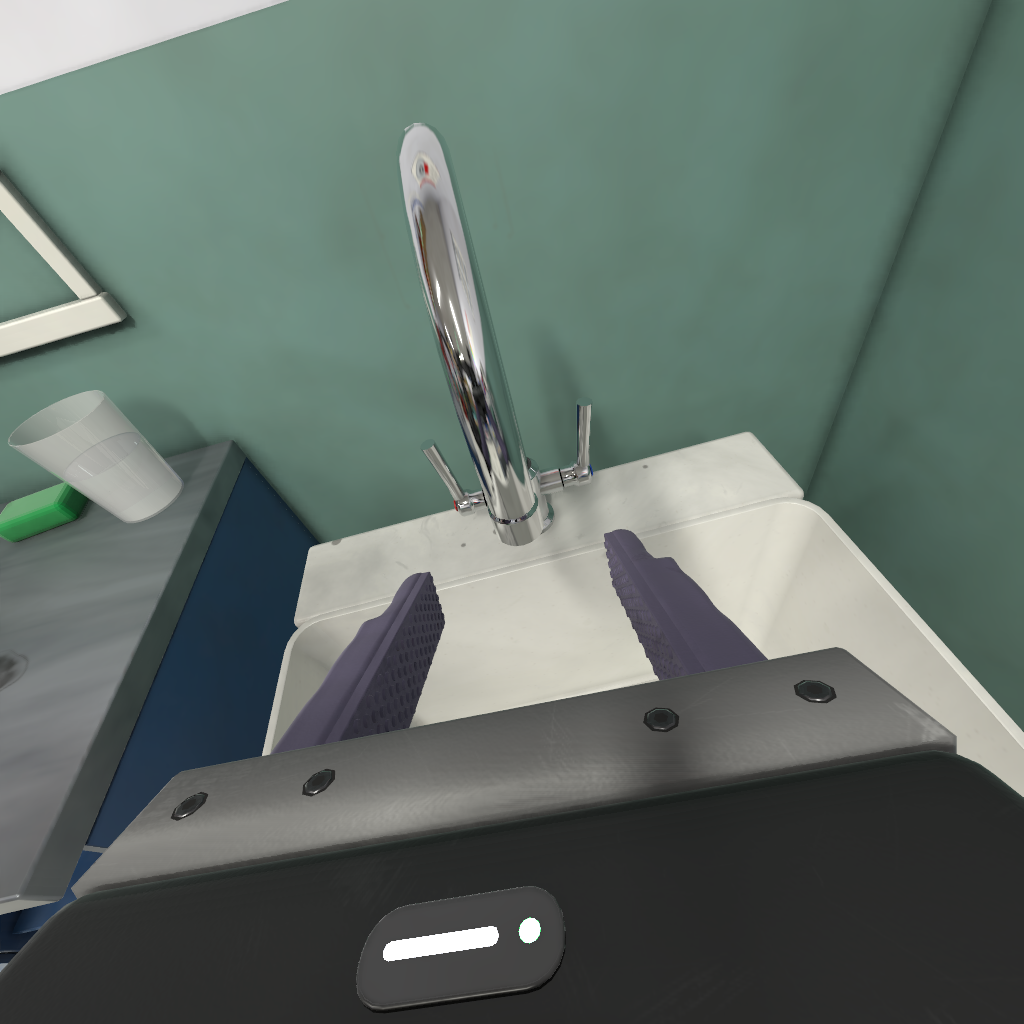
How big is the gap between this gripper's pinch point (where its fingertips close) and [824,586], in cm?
41.4

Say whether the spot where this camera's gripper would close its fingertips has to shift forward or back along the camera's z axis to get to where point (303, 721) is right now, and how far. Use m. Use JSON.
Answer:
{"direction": "back", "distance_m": 0.083}

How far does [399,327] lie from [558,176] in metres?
0.30

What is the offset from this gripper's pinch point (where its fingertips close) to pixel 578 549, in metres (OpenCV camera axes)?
(0.065, 0.012, 0.287)

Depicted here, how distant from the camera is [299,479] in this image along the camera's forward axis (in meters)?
0.87

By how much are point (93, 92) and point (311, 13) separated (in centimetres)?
24.6

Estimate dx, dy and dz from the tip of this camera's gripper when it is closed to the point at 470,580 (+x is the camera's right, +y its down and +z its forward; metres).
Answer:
(-0.048, 0.045, 0.290)

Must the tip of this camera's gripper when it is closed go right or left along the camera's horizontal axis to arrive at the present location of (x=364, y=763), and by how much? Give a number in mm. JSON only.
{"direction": "left", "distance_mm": 26}

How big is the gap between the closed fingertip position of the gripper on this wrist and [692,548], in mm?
358

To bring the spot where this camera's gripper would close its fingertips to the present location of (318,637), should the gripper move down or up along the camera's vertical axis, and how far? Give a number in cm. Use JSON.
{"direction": "down", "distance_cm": 11.0}

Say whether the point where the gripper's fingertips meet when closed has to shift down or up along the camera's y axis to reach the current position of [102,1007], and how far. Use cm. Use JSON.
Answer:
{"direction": "down", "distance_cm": 2.0}

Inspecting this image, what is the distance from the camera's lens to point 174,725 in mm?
534

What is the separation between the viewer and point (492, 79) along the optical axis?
0.51m

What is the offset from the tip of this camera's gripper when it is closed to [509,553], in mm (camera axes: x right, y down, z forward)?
(-7, 17, 303)

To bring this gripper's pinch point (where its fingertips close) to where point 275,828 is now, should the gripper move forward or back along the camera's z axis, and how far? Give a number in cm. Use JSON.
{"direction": "back", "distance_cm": 12.4}

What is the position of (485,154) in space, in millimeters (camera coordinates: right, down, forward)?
(-33, -445, 561)

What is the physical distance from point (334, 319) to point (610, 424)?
0.52m

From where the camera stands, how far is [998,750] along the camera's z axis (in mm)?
308

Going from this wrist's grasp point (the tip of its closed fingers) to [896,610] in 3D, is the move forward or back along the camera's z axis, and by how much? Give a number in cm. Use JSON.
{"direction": "forward", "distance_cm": 18.6}

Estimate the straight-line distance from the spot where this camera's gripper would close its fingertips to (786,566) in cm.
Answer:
44.5
